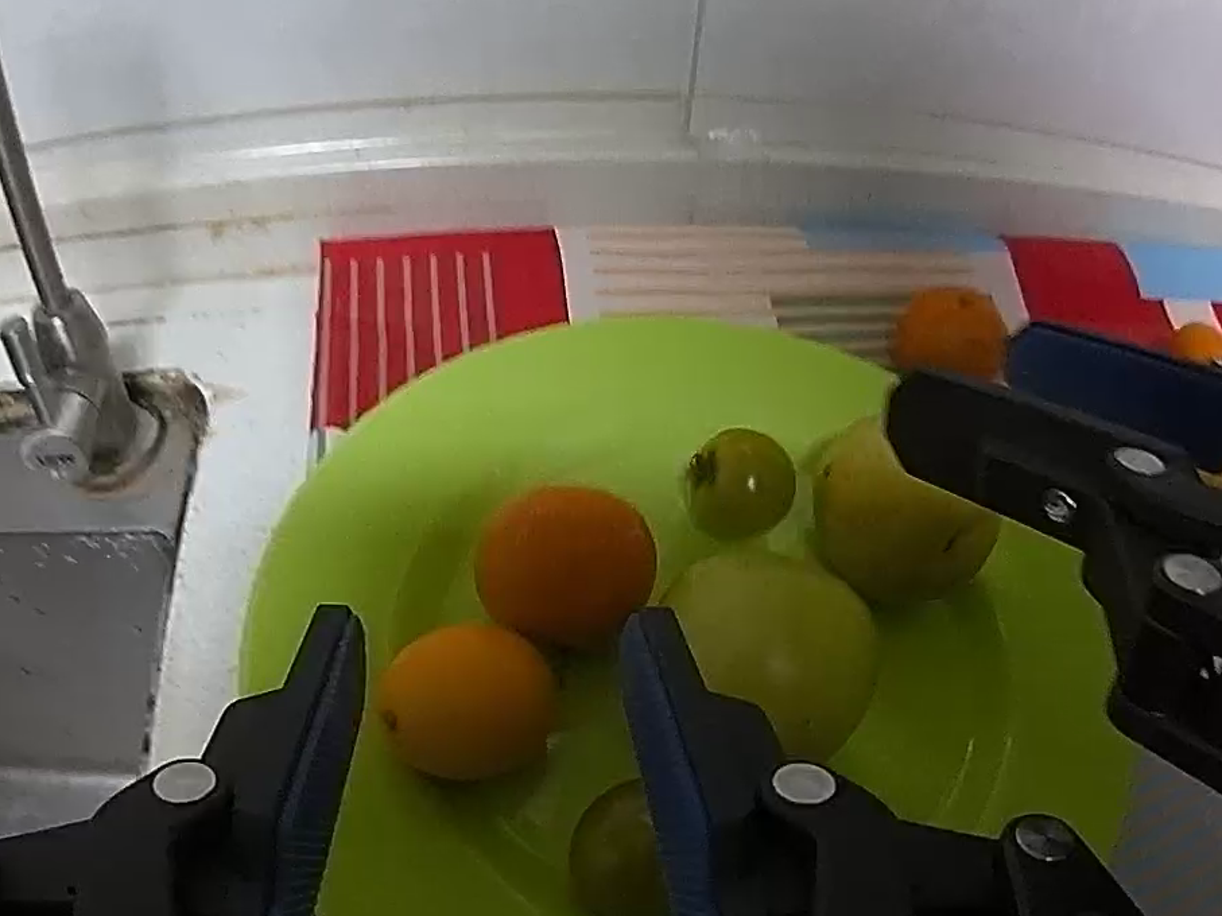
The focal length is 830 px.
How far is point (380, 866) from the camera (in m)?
0.14
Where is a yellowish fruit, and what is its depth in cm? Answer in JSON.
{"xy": [469, 697], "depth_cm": 15.1}
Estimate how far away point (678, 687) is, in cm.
9.7
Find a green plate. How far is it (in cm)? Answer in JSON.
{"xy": [446, 897], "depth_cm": 13.8}
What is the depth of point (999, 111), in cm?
30.7
